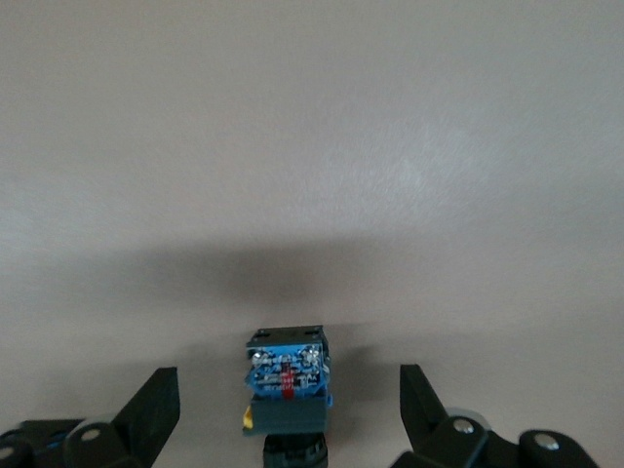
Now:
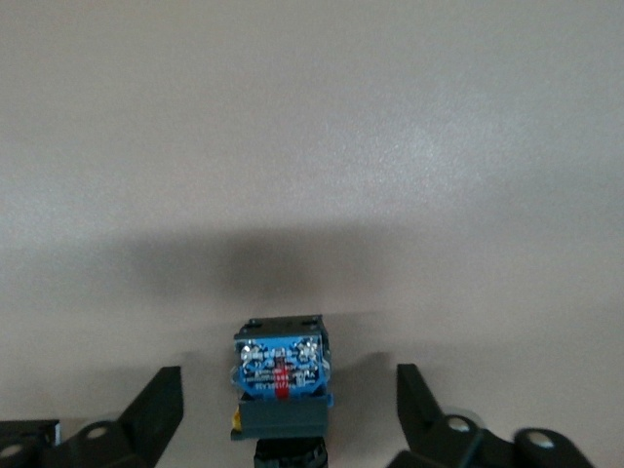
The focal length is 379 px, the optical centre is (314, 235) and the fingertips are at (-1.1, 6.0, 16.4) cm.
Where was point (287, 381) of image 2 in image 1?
[293, 384]
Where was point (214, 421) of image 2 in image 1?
[228, 419]
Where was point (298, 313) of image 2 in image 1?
[302, 323]
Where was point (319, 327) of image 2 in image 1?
[320, 336]
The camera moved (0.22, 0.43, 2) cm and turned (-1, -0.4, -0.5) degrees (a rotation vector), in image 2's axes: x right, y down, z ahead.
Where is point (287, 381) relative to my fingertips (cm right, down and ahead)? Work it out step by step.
Match in image 1: (293, 384)
Lens distortion: small
With the camera's turn undone = (293, 384) rotated by (1, 0.4, 0.5) degrees = (295, 376)
Parallax in x = 295 - 287 = 8 px, too small to triangulate
Depth ≈ 13.9 cm
Right of the camera = (x - centre x) * depth / focal length = (287 - 314) * 13.9 / 379 = -1.0 cm
Down from the camera = (y - centre y) * depth / focal length = (381 - 235) * 13.9 / 379 = 5.4 cm
From the fingertips = (right, down, depth) - fingertips = (-1.0, 5.4, 13.9) - (-1.1, 6.0, 16.4) = (0.1, -0.6, -2.5) cm
Between the fingers? yes
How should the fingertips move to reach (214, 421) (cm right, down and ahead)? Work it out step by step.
Match in image 1: (228, 419)
Lens distortion: small
With the camera's turn undone = (228, 419) rotated by (1, 0.4, 0.5) degrees = (230, 410)
Parallax in x = 230 - 214 = 16 px
Pixels from centre = 230 - 314 = -84 px
Depth = (focal length * move right - pixels from centre * move ahead) / parallax = (379 * 0.22 - (-84) * 2) / 16 = (83.38 - (-168)) / 16 = 251.38 / 16 = 15.7 cm
Right of the camera = (x - centre x) * depth / focal length = (214 - 314) * 15.7 / 379 = -4.1 cm
Down from the camera = (y - centre y) * depth / focal length = (421 - 235) * 15.7 / 379 = 7.7 cm
From the fingertips = (right, down, depth) - fingertips = (-4.1, 7.7, 15.7) - (-1.1, 6.0, 16.4) = (-3.0, 1.7, -0.7) cm
Between the fingers? maybe
